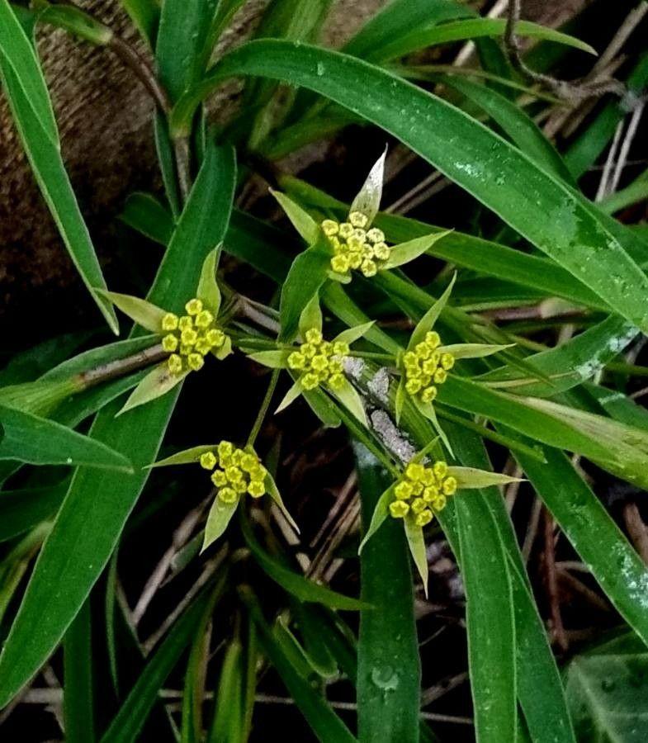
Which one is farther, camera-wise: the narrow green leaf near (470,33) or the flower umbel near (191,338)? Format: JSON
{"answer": "narrow green leaf"}
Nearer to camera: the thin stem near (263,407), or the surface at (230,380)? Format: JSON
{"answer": "thin stem near (263,407)"}
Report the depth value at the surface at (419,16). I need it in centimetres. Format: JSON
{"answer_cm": 15.8}
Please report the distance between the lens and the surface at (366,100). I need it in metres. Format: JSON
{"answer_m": 0.131}
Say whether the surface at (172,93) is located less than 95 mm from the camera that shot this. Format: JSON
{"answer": false}
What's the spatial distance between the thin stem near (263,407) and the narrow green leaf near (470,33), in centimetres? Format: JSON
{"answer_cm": 5.6}
